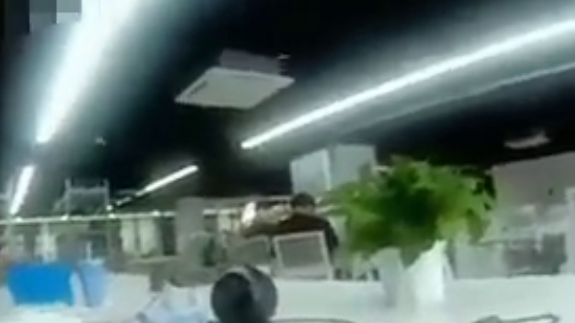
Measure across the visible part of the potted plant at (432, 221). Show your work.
Physical span ≈ 29.4 cm
Edges: (367, 257), (487, 191)
Apparent span = √((487 - 367)² + (257 - 191)²) = 137 px
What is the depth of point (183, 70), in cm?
413.5
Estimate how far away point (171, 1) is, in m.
3.028
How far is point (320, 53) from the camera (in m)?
4.057
